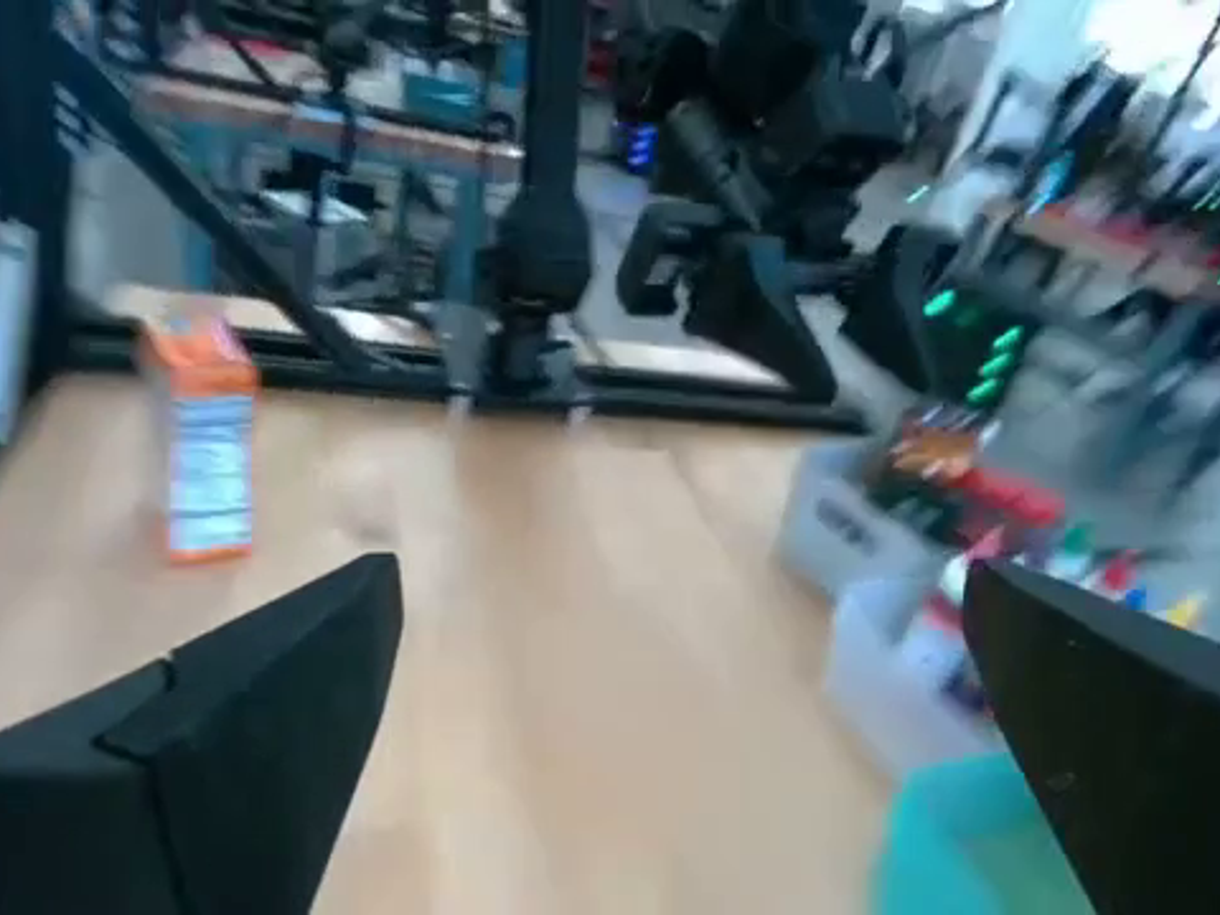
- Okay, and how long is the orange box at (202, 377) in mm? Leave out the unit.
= 139
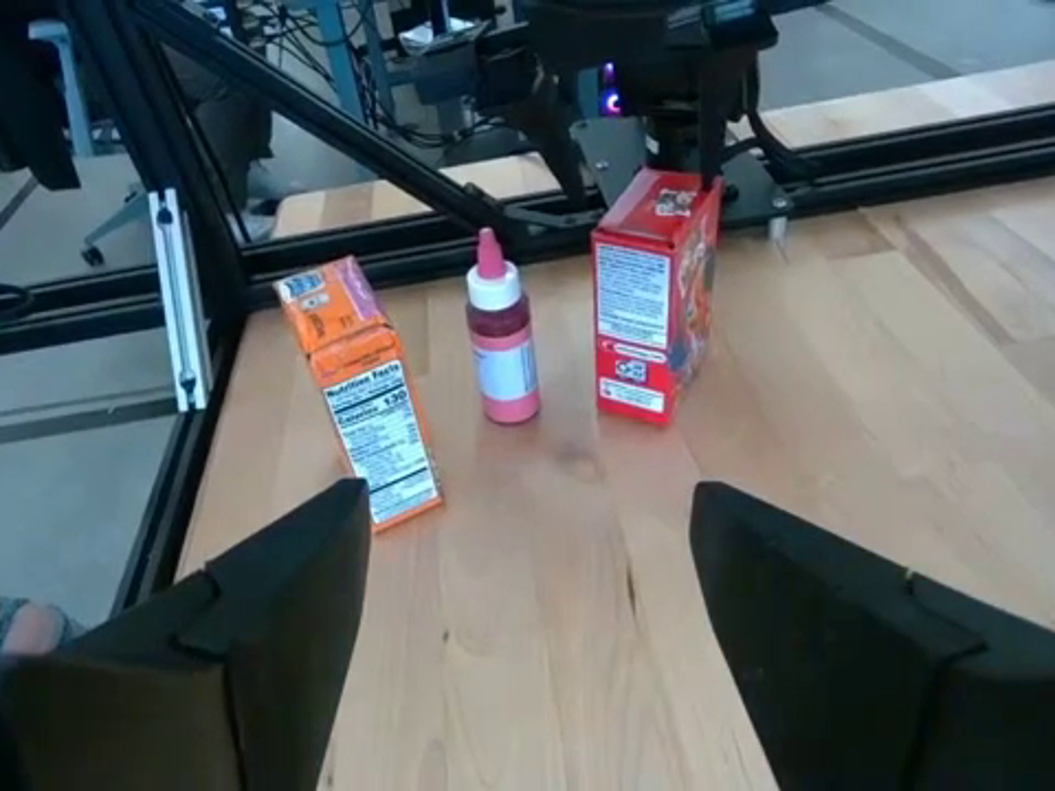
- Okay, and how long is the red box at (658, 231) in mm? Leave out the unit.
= 132
